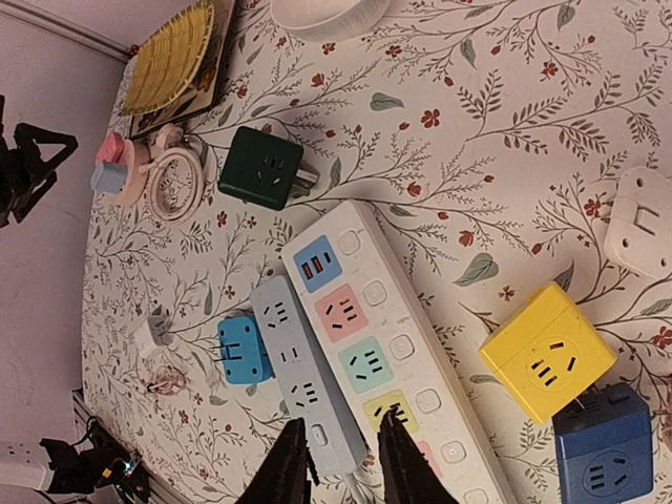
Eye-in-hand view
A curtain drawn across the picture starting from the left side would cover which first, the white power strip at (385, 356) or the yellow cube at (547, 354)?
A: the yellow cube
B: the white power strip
B
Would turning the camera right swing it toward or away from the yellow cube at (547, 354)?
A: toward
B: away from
A
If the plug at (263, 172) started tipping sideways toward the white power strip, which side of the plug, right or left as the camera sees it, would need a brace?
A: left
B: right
B
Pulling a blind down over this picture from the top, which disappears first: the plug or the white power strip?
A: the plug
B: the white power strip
A
